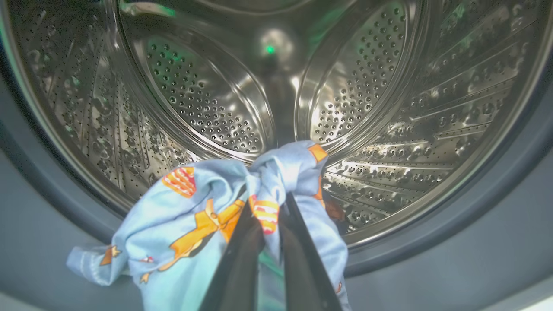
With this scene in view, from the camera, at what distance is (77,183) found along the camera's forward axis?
6.26 inches

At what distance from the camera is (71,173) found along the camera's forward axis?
15.9 centimetres

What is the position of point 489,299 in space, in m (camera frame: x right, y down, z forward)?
(0.114, 0.079, 0.106)

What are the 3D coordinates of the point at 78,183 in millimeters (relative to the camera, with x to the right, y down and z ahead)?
(-158, 25, 160)

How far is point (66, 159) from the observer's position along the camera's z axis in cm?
16.1

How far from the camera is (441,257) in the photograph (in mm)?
137

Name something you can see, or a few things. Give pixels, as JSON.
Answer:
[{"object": "clothes", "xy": [190, 215]}, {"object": "steel drum", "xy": [207, 99]}]

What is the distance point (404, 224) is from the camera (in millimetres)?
168

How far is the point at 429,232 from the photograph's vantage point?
0.152 m

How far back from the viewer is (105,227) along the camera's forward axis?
0.511 feet

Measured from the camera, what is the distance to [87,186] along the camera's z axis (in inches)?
6.51
